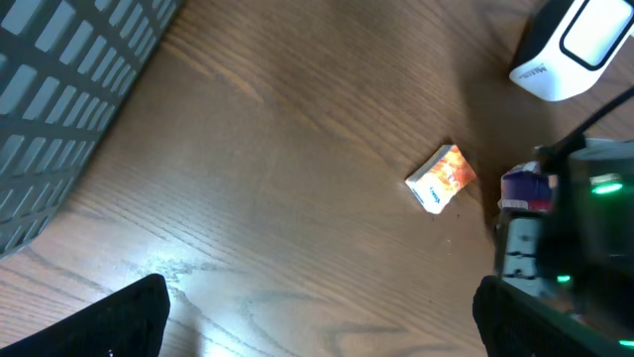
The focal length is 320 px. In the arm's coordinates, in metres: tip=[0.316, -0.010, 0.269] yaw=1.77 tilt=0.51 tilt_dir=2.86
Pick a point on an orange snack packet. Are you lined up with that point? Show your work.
Orange snack packet: at (446, 174)
Spot straight below the gripper: (255, 207)
Offset right in the picture ≈ 0.220 m
Offset up in the picture ≈ 0.040 m
Picture right, in the arm's axes = (cos(yaw), sin(yaw)) = (cos(1.77), sin(1.77)) = (-0.198, 0.980)
Picture up, in the arm's axes = (-sin(yaw), cos(yaw)) = (-0.980, -0.198)
Move = offset right × picture right + offset up × picture up = 0.220 × (-0.198, 0.980) + 0.040 × (-0.980, -0.198) = (-0.083, 0.208) m
New position = tip + move = (0.316, -0.010) + (-0.083, 0.208) = (0.233, 0.198) m
Length of the move = √((-0.083)² + 0.208²) = 0.224 m
Lined up (within 0.02 m)? 0.224 ≥ 0.02, so no
